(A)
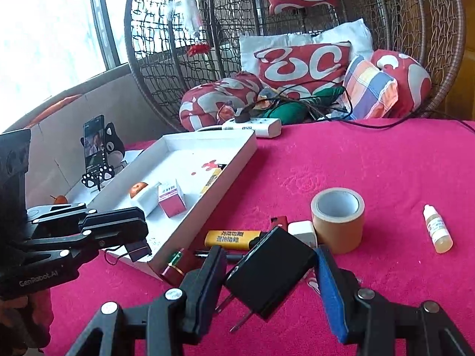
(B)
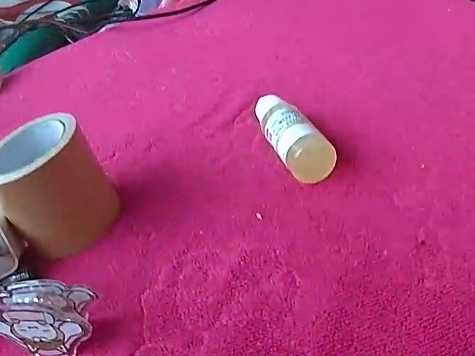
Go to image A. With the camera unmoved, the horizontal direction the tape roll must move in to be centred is left.
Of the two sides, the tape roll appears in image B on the left.
